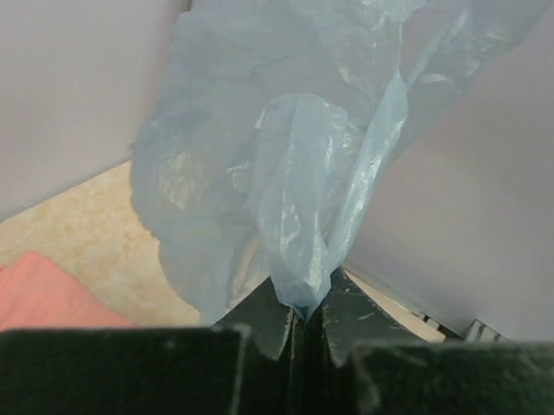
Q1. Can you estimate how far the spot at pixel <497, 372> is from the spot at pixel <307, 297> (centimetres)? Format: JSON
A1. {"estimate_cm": 6.9}

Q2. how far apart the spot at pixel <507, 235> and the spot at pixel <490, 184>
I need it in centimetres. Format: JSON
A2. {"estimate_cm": 9.3}

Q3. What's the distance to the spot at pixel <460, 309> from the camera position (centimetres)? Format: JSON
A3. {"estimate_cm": 85.9}

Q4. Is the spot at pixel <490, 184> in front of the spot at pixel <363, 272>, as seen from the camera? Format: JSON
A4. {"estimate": true}

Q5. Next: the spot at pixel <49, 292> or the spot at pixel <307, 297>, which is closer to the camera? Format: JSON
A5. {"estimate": "spot at pixel <307, 297>"}

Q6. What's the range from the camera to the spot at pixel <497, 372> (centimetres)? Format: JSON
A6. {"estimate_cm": 3.3}

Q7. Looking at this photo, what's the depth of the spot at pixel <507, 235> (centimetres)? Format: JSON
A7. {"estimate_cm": 74.1}

